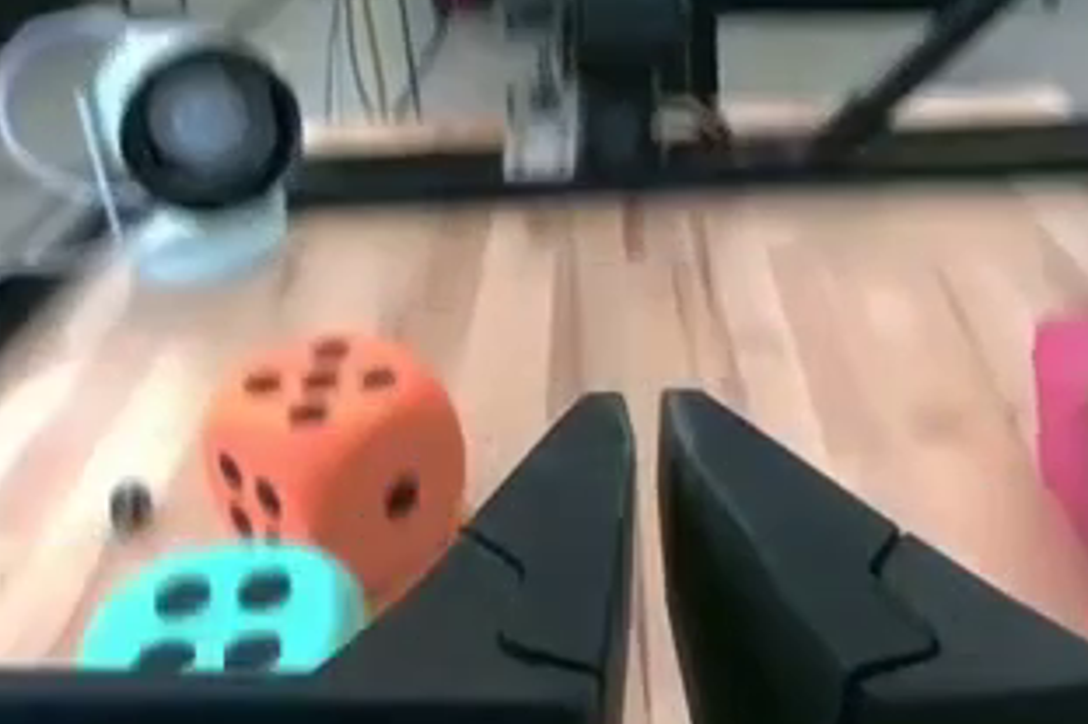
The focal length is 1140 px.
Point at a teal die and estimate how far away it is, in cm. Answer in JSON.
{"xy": [246, 606], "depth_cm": 34.3}
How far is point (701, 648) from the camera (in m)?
0.09
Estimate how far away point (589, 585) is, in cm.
6.8
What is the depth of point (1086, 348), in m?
0.46
